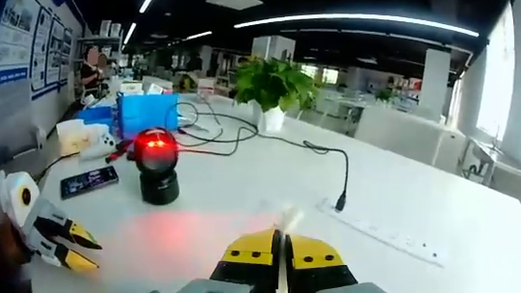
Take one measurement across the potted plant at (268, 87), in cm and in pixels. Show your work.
Real size ≈ 26.0 cm
Edge pixels: (243, 63), (289, 108)
Size in the image = √((289 - 243)² + (108 - 63)²) = 64 px
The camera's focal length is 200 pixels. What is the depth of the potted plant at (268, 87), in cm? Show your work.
Distance from the camera = focal length · real size / size in the image = 200 · 26.0 / 64 = 81.2 cm
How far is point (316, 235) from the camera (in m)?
0.318
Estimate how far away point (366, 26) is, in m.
4.122
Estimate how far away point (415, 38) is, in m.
3.736
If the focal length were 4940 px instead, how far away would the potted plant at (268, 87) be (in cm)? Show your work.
Distance from the camera = focal length · real size / size in the image = 4940 · 26.0 / 64 = 2006.9 cm
